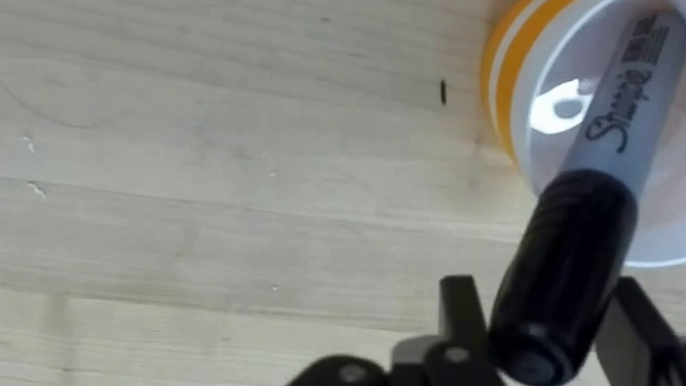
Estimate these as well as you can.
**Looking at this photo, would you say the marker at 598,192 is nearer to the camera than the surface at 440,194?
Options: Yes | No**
Yes

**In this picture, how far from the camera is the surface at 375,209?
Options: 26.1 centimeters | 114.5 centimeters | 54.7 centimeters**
26.1 centimeters

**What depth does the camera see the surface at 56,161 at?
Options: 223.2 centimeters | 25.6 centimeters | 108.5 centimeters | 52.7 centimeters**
25.6 centimeters

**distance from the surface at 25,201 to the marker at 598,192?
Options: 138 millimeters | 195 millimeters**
195 millimeters

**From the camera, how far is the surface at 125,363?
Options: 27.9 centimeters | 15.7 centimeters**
27.9 centimeters

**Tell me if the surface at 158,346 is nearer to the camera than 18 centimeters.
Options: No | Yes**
No

